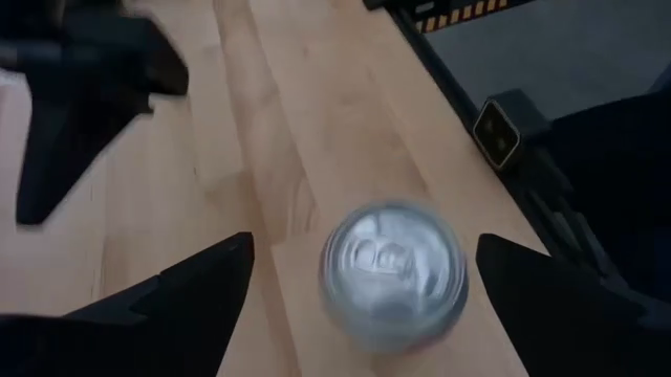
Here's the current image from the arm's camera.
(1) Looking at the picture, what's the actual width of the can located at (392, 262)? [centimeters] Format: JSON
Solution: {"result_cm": 5.8}
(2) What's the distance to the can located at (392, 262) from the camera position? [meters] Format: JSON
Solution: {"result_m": 0.136}
